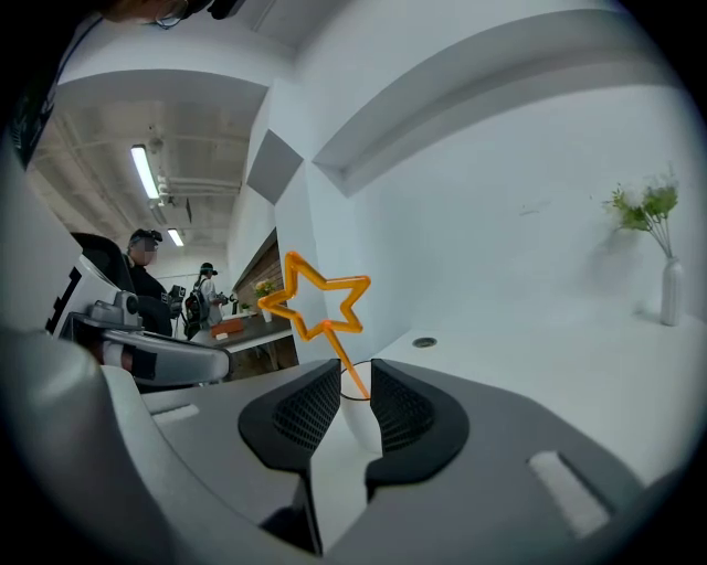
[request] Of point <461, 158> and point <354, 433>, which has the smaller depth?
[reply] point <354, 433>
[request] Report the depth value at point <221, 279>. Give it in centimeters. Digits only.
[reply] 455.7
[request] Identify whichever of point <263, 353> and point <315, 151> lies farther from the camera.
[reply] point <263, 353>
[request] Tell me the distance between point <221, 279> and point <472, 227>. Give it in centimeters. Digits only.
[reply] 624.6
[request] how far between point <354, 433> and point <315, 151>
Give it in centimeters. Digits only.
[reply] 83.8
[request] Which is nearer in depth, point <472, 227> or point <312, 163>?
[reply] point <472, 227>
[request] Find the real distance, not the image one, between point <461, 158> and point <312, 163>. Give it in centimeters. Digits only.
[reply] 55.5
